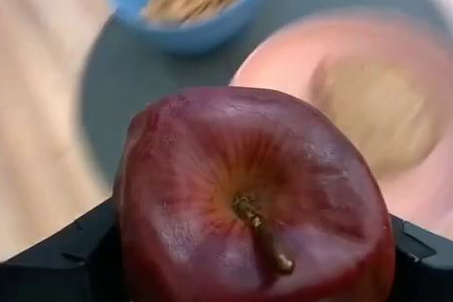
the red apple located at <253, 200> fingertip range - 4 cm
